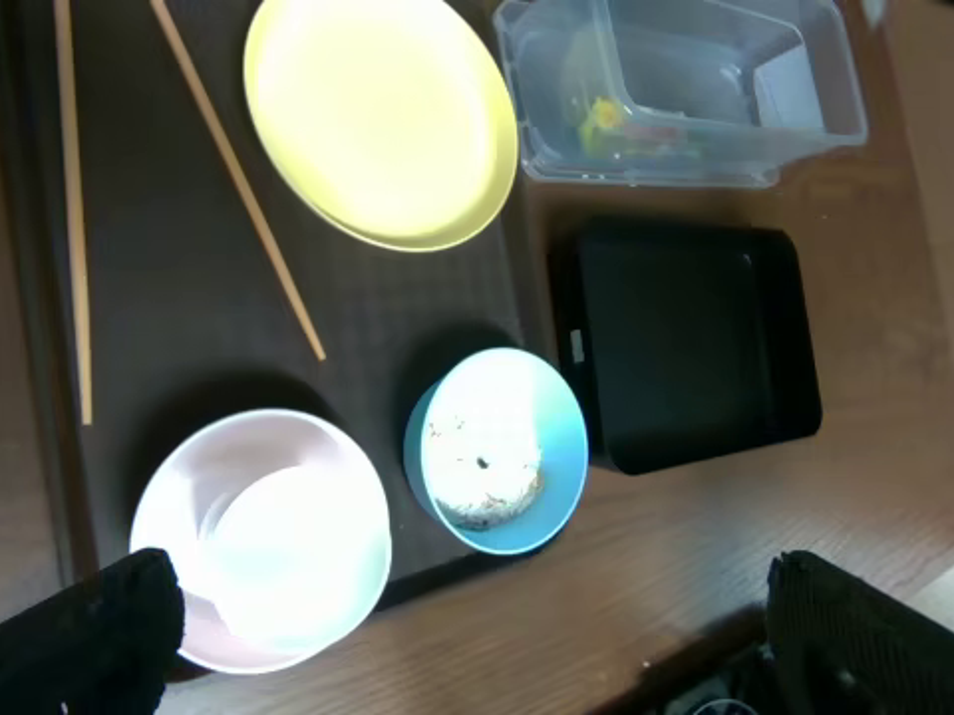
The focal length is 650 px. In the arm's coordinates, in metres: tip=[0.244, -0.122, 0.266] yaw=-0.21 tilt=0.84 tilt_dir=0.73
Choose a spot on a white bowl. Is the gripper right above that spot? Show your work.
White bowl: pixel (259, 443)
Spot straight below the gripper: (177, 513)
Error right in the image ≈ 0.034 m
Error up in the image ≈ 0.034 m
Image right, in the arm's axes = (cos(yaw), sin(yaw)) = (cos(-0.21), sin(-0.21)) = (0.978, -0.208)
Image up, in the arm's axes = (-sin(yaw), cos(yaw)) = (0.208, 0.978)
Move = error right × image right + error up × image up = 0.034 × (0.978, -0.208) + 0.034 × (0.208, 0.978) = (0.040, 0.026) m
Goal = tip + move = (0.244, -0.122) + (0.040, 0.026) = (0.284, -0.096) m
Distance to move = √(0.040² + 0.026²) = 0.048 m
Lined up (within 0.02 m)? 0.048 ≥ 0.02, so no
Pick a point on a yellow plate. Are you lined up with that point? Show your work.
Yellow plate: pixel (374, 86)
Spot straight below the gripper: (177, 513)
Error right in the image ≈ 0.097 m
Error up in the image ≈ 0.264 m
Image right, in the arm's axes = (cos(yaw), sin(yaw)) = (cos(-0.21), sin(-0.21)) = (0.978, -0.208)
Image up, in the arm's axes = (-sin(yaw), cos(yaw)) = (0.208, 0.978)
Move = error right × image right + error up × image up = 0.097 × (0.978, -0.208) + 0.264 × (0.208, 0.978) = (0.150, 0.238) m
Goal = tip + move = (0.244, -0.122) + (0.150, 0.238) = (0.394, 0.116) m
Distance to move = √(0.150² + 0.238²) = 0.281 m
Lined up (within 0.02 m)? 0.281 ≥ 0.02, so no
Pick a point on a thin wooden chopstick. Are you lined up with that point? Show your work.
Thin wooden chopstick: pixel (259, 221)
Spot straight below the gripper: (177, 513)
Error right in the image ≈ 0.033 m
Error up in the image ≈ 0.159 m
Image right, in the arm's axes = (cos(yaw), sin(yaw)) = (cos(-0.21), sin(-0.21)) = (0.978, -0.208)
Image up, in the arm's axes = (-sin(yaw), cos(yaw)) = (0.208, 0.978)
Move = error right × image right + error up × image up = 0.033 × (0.978, -0.208) + 0.159 × (0.208, 0.978) = (0.065, 0.149) m
Goal = tip + move = (0.244, -0.122) + (0.065, 0.149) = (0.309, 0.027) m
Distance to move = √(0.065² + 0.149²) = 0.163 m
Lined up (within 0.02 m)? 0.163 ≥ 0.02, so no
